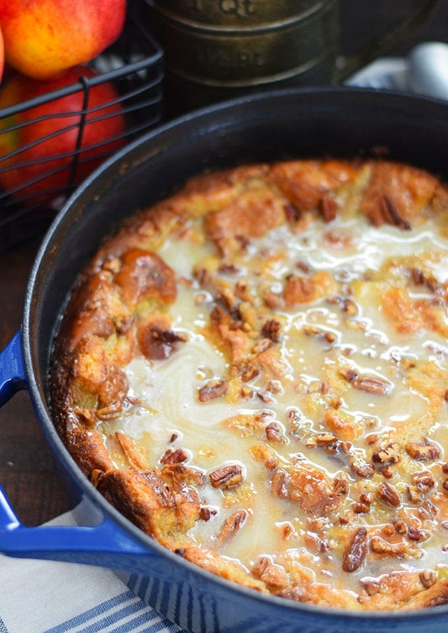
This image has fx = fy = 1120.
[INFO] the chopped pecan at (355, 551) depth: 21.4 in
